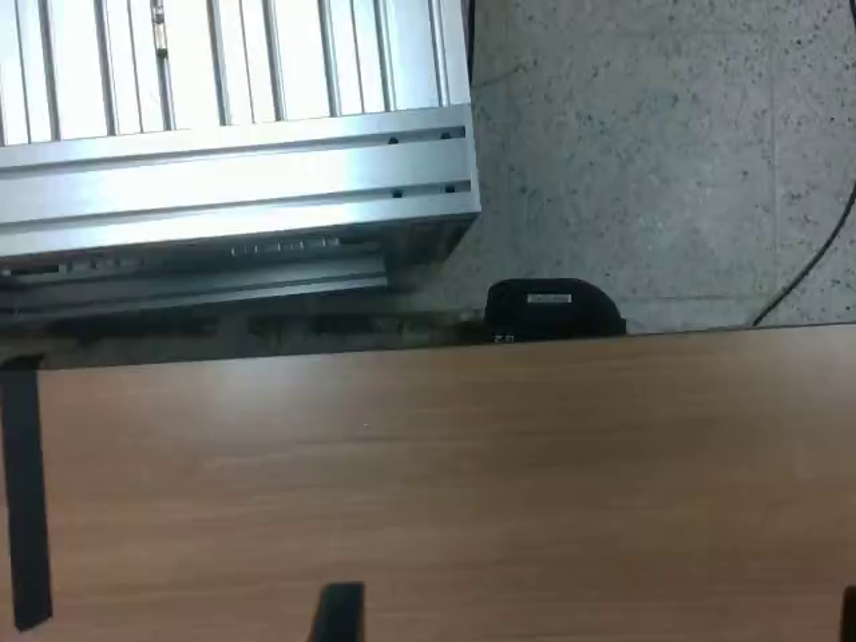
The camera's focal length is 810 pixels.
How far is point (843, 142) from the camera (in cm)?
124.9
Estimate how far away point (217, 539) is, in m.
0.51
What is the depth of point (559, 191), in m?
1.23
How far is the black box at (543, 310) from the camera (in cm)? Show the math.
Real size ≈ 13.8 cm
Edges: (484, 310), (618, 310)
Size in pixels = 618 - 484 = 134 px
Distance from the camera = focal length * real size / size in pixels = 810 * 13.8 / 134 = 83.4 cm
